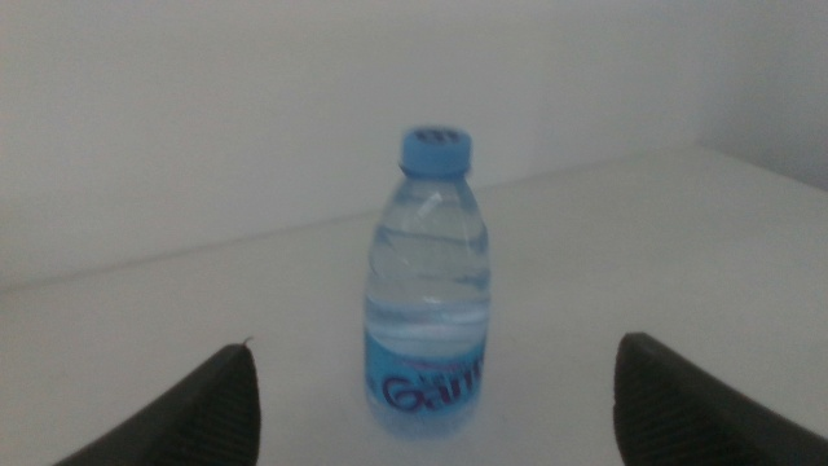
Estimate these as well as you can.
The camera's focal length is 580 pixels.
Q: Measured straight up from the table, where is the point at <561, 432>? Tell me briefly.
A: It's 0.0 cm up.
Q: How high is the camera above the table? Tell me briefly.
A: It's 24.6 cm up.
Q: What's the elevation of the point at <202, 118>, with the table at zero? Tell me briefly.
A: Its height is 10.4 cm.
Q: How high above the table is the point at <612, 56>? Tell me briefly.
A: It's 12.2 cm up.
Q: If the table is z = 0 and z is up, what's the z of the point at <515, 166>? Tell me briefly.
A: Its height is 1.7 cm.
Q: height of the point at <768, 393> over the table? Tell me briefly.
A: Its height is 0.0 cm.
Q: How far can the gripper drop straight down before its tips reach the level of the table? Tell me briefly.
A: I'd estimate 16.3 cm.
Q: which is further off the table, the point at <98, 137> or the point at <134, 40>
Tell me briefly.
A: The point at <134, 40> is higher.
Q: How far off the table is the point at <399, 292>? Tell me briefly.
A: It's 9.6 cm up.
